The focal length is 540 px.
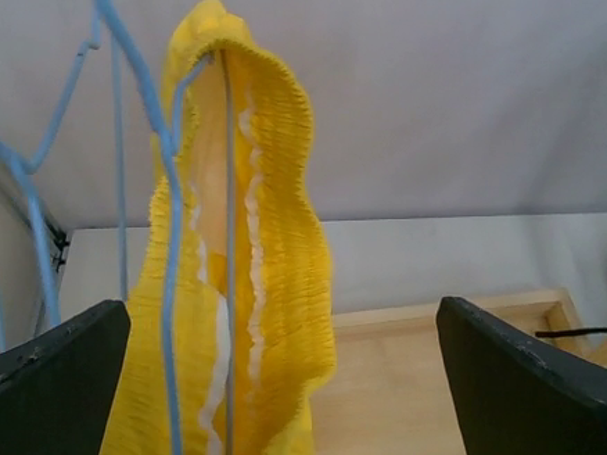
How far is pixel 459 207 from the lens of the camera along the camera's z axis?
743mm

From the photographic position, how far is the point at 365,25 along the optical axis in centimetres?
50.1

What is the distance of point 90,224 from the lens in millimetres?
768

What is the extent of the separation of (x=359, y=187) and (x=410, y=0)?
0.27 m

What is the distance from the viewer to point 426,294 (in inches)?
27.14

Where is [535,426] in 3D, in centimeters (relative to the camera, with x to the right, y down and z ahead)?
(4.0, 3.4, 9.3)

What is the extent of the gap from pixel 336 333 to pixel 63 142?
39.1 centimetres

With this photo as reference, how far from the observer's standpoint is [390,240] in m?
0.74

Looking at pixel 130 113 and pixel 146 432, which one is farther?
pixel 130 113

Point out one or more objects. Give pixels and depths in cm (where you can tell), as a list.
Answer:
- gathered yellow waistband (257, 311): 36.6 cm
- blue wire hanger (171, 307)

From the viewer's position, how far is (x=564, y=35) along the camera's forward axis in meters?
0.52

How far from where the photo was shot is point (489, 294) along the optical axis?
686 mm

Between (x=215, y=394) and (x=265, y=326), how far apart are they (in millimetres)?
104

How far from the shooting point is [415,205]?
0.74m

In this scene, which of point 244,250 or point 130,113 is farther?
point 130,113

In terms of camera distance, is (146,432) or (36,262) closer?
(146,432)

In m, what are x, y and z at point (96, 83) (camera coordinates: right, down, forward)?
(-0.214, -0.148, 0.552)

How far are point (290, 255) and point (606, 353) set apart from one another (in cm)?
34.1
